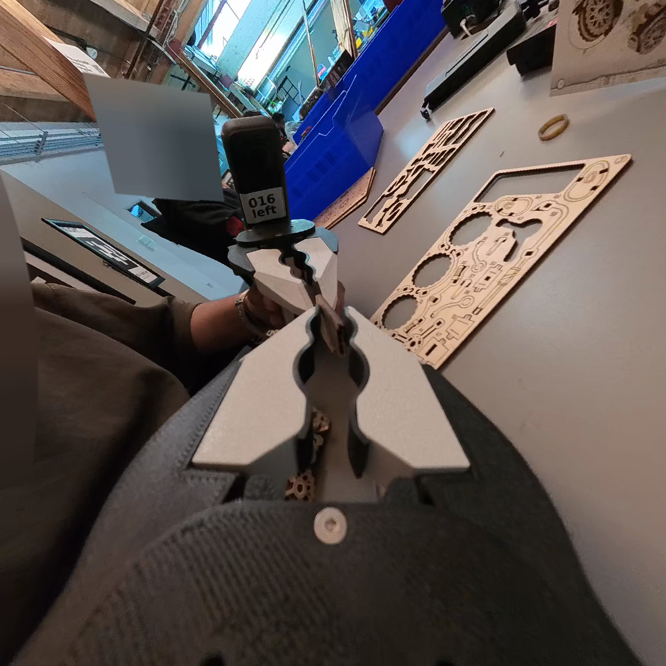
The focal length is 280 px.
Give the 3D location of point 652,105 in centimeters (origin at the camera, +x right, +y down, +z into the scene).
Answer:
(18.3, -13.0, 16.0)

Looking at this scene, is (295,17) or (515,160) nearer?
(515,160)

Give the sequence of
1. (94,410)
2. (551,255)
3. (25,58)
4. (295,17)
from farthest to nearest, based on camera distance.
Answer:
(295,17) → (25,58) → (94,410) → (551,255)

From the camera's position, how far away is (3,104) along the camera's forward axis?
301.2cm

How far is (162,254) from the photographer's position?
405.0 centimetres

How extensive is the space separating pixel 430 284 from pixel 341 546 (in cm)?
20.0

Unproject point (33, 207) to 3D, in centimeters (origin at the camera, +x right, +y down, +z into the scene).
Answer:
(-299.7, -125.9, 279.9)

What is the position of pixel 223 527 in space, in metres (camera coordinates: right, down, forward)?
(-0.019, 0.034, 0.050)

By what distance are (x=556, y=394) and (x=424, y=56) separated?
0.87m

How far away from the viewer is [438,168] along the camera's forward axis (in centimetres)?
30.5

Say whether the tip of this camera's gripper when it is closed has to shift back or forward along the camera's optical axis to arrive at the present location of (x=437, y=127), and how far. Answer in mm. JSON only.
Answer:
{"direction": "forward", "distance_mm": 226}

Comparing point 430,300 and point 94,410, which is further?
point 94,410

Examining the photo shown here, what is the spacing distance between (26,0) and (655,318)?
16.779 feet

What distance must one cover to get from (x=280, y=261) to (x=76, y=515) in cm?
24.4

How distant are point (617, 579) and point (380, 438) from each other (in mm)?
88

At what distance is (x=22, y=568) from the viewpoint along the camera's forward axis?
18.0 centimetres

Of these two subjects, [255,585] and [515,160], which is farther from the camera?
[515,160]

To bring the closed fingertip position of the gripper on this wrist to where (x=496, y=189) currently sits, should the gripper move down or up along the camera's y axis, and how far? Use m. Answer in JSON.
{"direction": "up", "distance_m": 0.099}

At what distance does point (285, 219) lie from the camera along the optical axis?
0.28 m

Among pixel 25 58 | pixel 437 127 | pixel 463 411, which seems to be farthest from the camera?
pixel 25 58

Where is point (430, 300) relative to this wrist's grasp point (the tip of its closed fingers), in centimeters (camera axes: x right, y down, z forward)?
(7.1, -0.9, 5.0)

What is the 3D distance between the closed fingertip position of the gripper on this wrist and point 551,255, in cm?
12.5

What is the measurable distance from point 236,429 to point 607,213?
20.3 cm

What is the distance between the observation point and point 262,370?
0.298 feet

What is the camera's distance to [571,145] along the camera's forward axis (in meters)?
0.19

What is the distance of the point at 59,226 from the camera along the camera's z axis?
31.68 inches

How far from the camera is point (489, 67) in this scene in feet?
1.18
